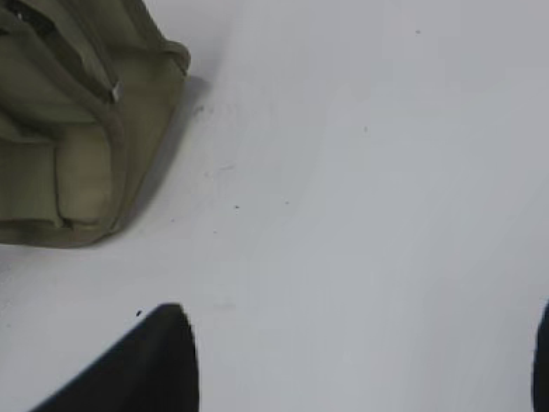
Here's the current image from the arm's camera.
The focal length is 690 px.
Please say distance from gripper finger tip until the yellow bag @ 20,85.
about 30.9 centimetres
